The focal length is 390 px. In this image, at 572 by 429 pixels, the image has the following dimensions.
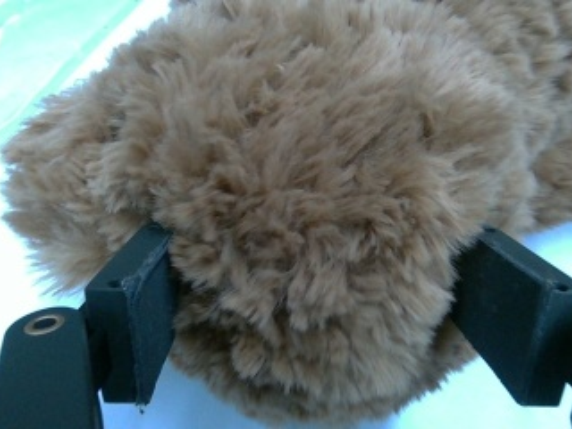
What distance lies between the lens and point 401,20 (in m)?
0.095

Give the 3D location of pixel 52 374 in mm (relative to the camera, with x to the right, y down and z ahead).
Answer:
(-31, 21, 50)

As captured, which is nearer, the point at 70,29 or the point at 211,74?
the point at 211,74

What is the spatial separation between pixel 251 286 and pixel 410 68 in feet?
0.192

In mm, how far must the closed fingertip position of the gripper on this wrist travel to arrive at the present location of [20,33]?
269

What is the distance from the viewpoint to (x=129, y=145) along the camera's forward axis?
0.083 metres

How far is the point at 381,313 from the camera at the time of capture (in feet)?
0.252

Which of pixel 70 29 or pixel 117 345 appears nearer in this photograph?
pixel 117 345

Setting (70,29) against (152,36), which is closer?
(152,36)

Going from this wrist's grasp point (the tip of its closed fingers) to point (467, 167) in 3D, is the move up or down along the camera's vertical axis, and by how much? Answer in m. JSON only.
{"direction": "up", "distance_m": 0.017}

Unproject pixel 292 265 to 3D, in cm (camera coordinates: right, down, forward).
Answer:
(0.1, 1.0, 7.7)

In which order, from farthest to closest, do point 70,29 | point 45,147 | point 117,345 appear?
1. point 70,29
2. point 45,147
3. point 117,345

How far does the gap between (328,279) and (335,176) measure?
0.020m

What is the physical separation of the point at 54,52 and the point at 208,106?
0.755 feet

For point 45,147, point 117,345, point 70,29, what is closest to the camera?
point 117,345

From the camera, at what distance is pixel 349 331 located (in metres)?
0.077

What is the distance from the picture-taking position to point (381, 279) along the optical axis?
7.6cm

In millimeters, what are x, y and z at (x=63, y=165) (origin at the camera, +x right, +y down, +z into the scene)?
(-51, -11, 88)

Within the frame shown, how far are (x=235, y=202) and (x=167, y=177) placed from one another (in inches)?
0.61

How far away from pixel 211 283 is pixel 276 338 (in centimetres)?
1.7

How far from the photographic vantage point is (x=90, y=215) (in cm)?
8.8

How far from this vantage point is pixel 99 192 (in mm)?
86

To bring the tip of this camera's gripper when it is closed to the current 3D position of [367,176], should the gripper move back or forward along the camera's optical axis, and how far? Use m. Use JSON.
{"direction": "back", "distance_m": 0.036}

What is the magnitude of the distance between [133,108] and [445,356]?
90 millimetres

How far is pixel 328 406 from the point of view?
0.274 feet

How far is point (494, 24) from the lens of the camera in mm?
111

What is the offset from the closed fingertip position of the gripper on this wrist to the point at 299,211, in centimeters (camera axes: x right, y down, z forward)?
(-0.5, -0.8, -3.7)
